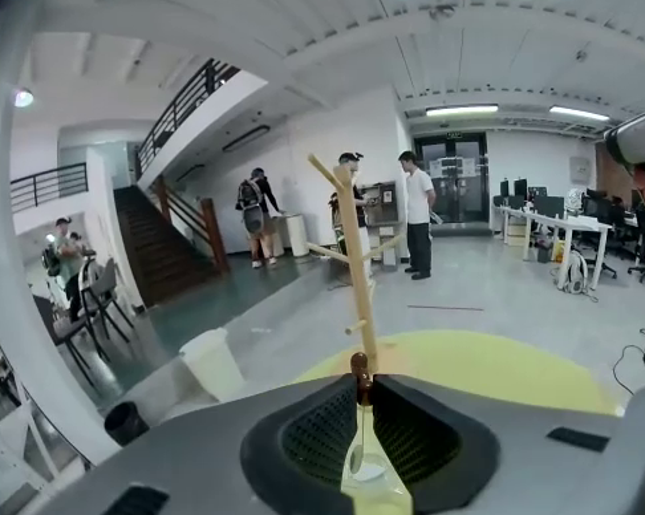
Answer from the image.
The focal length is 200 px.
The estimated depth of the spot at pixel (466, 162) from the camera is 3.87 meters.
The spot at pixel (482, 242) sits 3.38 meters from the camera.
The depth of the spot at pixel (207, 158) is 4.49 meters.
